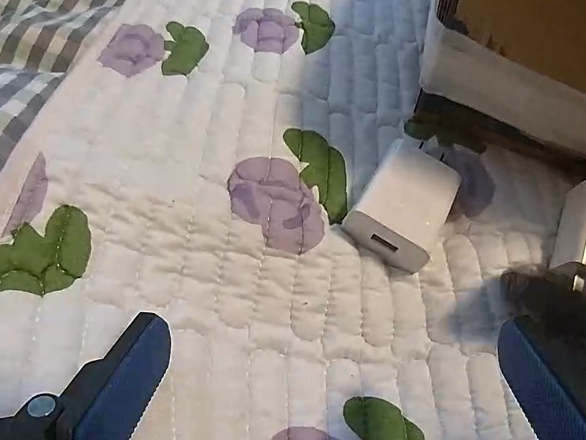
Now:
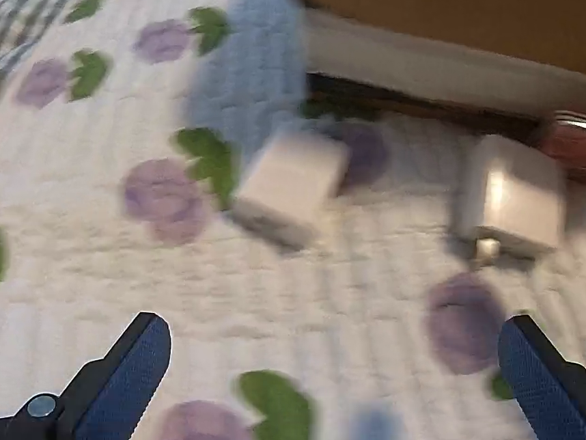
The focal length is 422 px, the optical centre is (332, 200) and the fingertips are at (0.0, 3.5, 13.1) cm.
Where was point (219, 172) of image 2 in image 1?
[328, 181]
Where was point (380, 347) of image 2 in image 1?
[480, 380]
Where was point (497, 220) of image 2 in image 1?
out of view
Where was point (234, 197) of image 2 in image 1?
[352, 210]
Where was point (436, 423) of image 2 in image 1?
out of view
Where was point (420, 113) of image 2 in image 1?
[522, 150]
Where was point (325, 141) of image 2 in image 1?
[438, 164]
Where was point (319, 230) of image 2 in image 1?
[429, 256]
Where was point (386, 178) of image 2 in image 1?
[490, 211]
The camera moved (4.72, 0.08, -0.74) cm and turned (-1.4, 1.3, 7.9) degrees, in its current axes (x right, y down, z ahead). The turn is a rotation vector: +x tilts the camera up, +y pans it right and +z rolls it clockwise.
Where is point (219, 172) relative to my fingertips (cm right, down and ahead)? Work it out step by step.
Match in image 1: (328, 181)
Lens distortion: small
Without the rotation = (328, 181) rotated by (1.4, -1.3, -7.9) degrees = (315, 172)
Disparity in x = 315 − 219 = 96 px
Pixels from centre = 315 − 332 = -17 px
Depth = (focal length × move right − pixels from centre × move ahead) ÷ disparity = (422 × 4.72 − (-17) × (-0.74)) ÷ 96 = (1991.84 − 12.58) ÷ 96 = 1979.26 ÷ 96 = 20.6 cm
Right of the camera ≈ -5.7 cm
Down from the camera ≈ -1.4 cm
From the fingertips = (right, down, depth) − fingertips = (-5.7, -1.4, 20.6) − (0.0, 3.5, 13.1) = (-5.7, -4.9, 7.5) cm
If I closed now, would that point be between the fingertips? no
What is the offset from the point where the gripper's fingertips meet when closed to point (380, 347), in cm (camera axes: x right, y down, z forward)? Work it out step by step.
Match in image 1: (480, 380)
Lens distortion: too large to triangulate
Depth ≈ 16.4 cm
Right of the camera ≈ 1.9 cm
Down from the camera ≈ 6.0 cm
From the fingertips = (right, down, depth) − fingertips = (1.9, 6.0, 16.4) − (0.0, 3.5, 13.1) = (1.9, 2.5, 3.3) cm
If I closed now, would that point be between the fingertips? no
